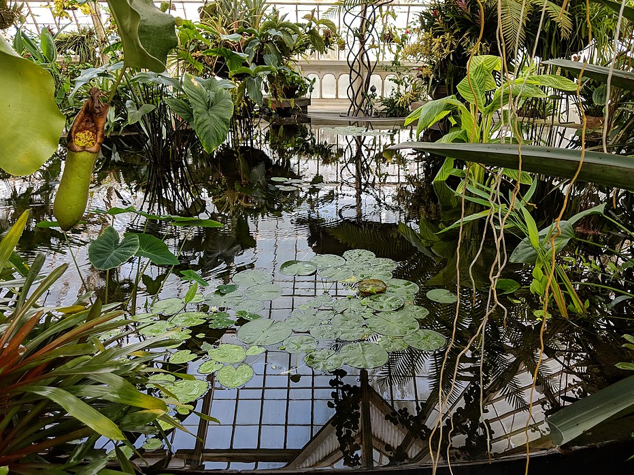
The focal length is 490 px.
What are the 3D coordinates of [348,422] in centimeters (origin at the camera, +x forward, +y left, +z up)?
(102, -7, -39)

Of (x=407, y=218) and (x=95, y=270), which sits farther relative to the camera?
(x=407, y=218)

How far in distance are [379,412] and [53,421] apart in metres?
0.62

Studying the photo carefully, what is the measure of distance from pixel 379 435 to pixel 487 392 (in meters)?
0.29

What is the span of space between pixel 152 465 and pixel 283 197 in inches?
72.3

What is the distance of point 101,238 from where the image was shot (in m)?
1.22

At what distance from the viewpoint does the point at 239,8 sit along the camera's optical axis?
4900mm

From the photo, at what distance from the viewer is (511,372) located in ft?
3.83

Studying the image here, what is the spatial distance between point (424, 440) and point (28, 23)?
528 inches

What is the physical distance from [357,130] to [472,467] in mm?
3892

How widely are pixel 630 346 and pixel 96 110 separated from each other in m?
1.04

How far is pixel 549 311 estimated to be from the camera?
1.41 metres

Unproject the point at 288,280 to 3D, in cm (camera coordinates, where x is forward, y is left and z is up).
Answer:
(162, 10, -14)

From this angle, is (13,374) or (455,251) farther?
(455,251)

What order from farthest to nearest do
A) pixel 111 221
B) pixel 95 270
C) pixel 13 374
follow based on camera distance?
1. pixel 111 221
2. pixel 95 270
3. pixel 13 374

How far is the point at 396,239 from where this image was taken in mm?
2030

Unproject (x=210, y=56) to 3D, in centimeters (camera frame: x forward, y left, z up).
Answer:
(351, 76, 129)

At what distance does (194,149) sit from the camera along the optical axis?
4096 mm

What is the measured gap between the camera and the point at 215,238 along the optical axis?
2.02 metres

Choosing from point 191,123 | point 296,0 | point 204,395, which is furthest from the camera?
point 296,0

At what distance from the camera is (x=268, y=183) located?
2908 millimetres

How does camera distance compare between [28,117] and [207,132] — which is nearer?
[28,117]

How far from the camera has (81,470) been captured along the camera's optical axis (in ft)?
2.41
